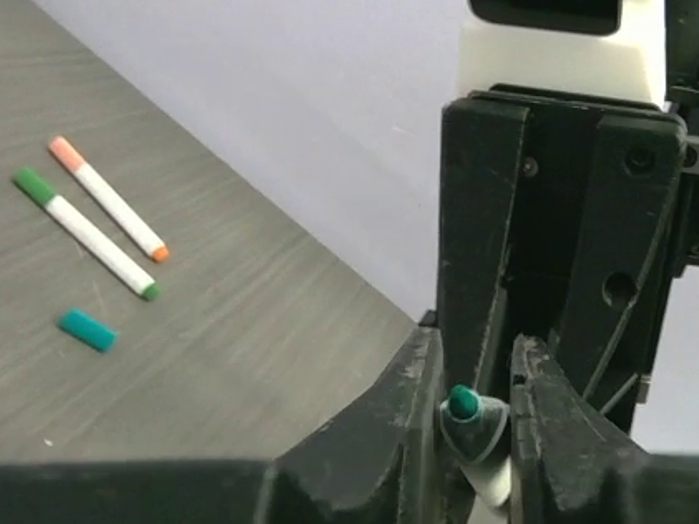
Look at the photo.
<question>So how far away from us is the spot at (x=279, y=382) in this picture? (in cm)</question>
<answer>The depth is 52.8 cm.</answer>
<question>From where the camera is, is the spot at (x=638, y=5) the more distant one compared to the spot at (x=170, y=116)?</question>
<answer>No.</answer>
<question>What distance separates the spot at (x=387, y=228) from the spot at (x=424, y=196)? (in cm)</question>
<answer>About 5.0 cm, straight-line.</answer>
